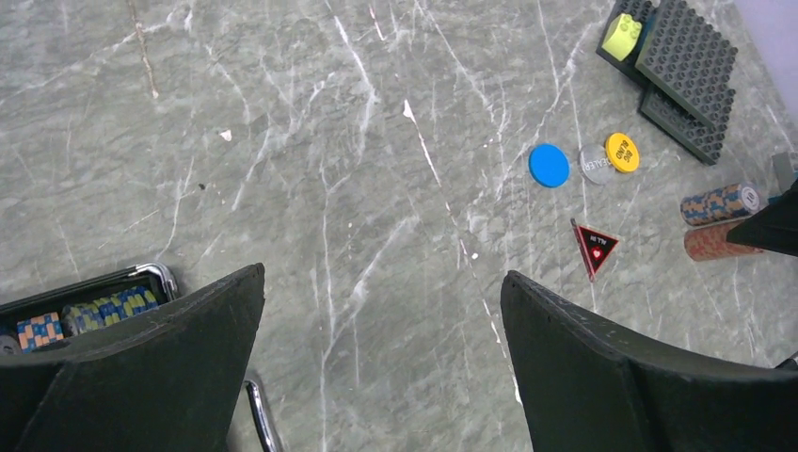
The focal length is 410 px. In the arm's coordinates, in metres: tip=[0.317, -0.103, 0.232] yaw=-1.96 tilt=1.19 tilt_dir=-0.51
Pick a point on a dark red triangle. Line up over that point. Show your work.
Dark red triangle: at (597, 244)
Spot straight below the gripper: (319, 315)
Error right in the picture ≈ 0.298 m
Error up in the picture ≈ 0.087 m
Picture right, in the arm's axes = (cos(yaw), sin(yaw)) = (cos(-1.96), sin(-1.96)) = (-0.379, -0.925)
Picture up, in the arm's axes = (-sin(yaw), cos(yaw)) = (0.925, -0.379)
Move = error right × picture right + error up × picture up = 0.298 × (-0.379, -0.925) + 0.087 × (0.925, -0.379) = (-0.032, -0.309) m
New position = tip + move = (0.317, -0.103) + (-0.032, -0.309) = (0.285, -0.412) m
Length of the move = √((-0.032)² + (-0.309)²) = 0.311 m
Lined up before the move (within 0.02 m)? 0.311 ≥ 0.02, so no
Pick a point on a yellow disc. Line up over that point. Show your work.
Yellow disc: at (622, 150)
Spot straight below the gripper: (319, 315)
Error right in the picture ≈ 0.343 m
Error up in the picture ≈ 0.204 m
Picture right, in the arm's axes = (cos(yaw), sin(yaw)) = (cos(-1.96), sin(-1.96)) = (-0.379, -0.925)
Picture up, in the arm's axes = (-sin(yaw), cos(yaw)) = (0.925, -0.379)
Move = error right × picture right + error up × picture up = 0.343 × (-0.379, -0.925) + 0.204 × (0.925, -0.379) = (0.059, -0.395) m
New position = tip + move = (0.317, -0.103) + (0.059, -0.395) = (0.376, -0.498) m
Length of the move = √(0.059² + (-0.395)²) = 0.399 m
Lined up before the move (within 0.02 m)? 0.399 ≥ 0.02, so no
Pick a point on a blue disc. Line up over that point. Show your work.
Blue disc: at (550, 169)
Spot straight below the gripper: (319, 315)
Error right in the picture ≈ 0.241 m
Error up in the picture ≈ 0.166 m
Picture right, in the arm's axes = (cos(yaw), sin(yaw)) = (cos(-1.96), sin(-1.96)) = (-0.379, -0.925)
Picture up, in the arm's axes = (-sin(yaw), cos(yaw)) = (0.925, -0.379)
Move = error right × picture right + error up × picture up = 0.241 × (-0.379, -0.925) + 0.166 × (0.925, -0.379) = (0.062, -0.286) m
New position = tip + move = (0.317, -0.103) + (0.062, -0.286) = (0.379, -0.389) m
Length of the move = √(0.062² + (-0.286)²) = 0.293 m
Lined up before the move (within 0.02 m)? 0.293 ≥ 0.02, so no
